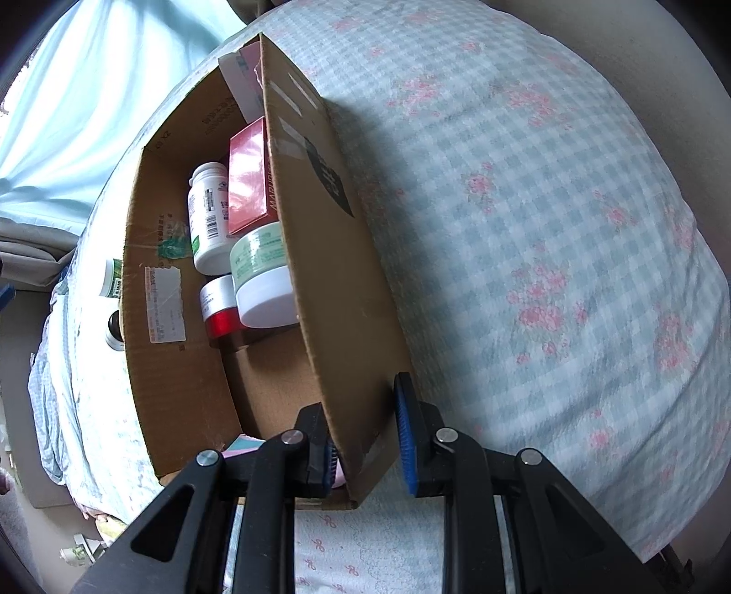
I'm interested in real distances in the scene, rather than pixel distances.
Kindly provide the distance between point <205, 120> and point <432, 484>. 0.367 m
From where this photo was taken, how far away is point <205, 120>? 0.224 m
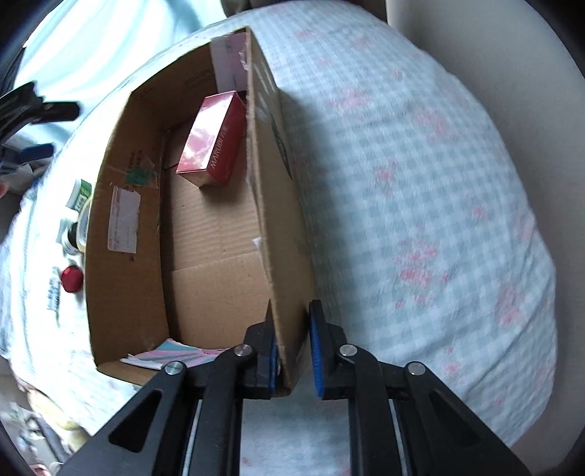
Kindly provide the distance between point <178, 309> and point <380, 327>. 0.214 m
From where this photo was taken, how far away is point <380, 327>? 0.188 m
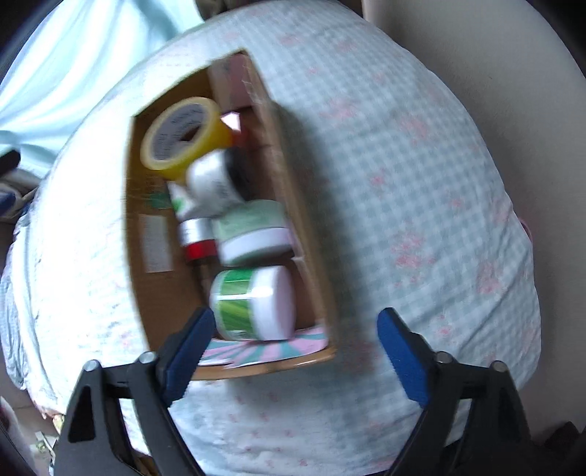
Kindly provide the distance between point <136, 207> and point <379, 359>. 0.351 m
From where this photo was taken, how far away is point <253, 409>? 0.268 m
